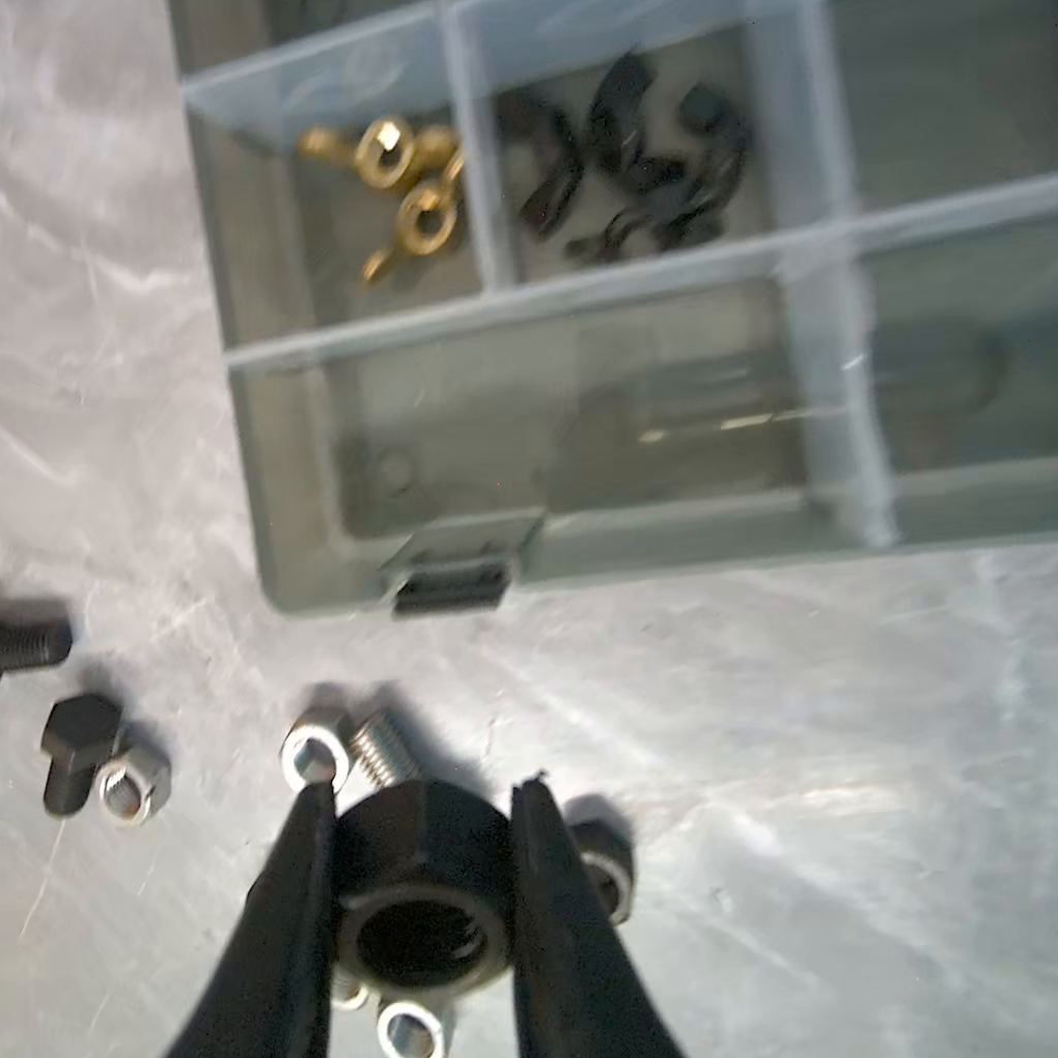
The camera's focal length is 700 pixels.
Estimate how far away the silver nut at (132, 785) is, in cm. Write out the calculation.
Physical size ≈ 2.6 cm
Edges: (108, 808), (164, 758)
Size in pixels = √((164 - 108)² + (808 - 758)²) = 75 px
Depth = focal length × physical size / size in pixels = 700 × 2.6 / 75 = 24.3 cm
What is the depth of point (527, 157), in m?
0.208
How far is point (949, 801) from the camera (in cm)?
19.6
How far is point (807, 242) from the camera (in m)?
0.140
